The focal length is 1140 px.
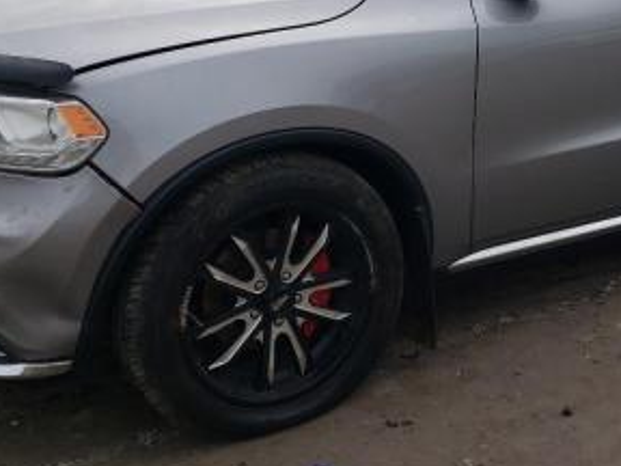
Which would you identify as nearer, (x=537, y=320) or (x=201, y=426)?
(x=201, y=426)

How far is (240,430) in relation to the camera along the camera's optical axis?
10.6 ft

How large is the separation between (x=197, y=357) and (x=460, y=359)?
98 cm

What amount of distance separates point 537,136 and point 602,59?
344 millimetres

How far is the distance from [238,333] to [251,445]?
323 millimetres

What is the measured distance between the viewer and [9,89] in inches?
113

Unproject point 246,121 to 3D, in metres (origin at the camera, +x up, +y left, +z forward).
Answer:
(0.29, 0.16, 2.97)

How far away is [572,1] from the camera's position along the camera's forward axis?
3517 mm

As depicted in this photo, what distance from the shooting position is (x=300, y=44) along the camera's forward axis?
309 centimetres

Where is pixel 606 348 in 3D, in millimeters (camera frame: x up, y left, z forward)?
(-381, -972, 3712)

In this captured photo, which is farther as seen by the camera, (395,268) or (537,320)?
(537,320)

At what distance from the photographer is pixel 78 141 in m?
2.84

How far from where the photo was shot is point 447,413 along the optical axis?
338 centimetres

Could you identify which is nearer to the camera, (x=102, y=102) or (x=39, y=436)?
(x=102, y=102)

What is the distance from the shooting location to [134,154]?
2.86 meters

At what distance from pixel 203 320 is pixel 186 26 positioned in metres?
0.78

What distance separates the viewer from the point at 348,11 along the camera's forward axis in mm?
3197

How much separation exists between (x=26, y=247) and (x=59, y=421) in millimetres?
808

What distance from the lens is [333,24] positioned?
3154mm

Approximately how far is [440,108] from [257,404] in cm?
98

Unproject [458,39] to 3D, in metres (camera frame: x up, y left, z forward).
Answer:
(0.57, -0.43, 3.31)
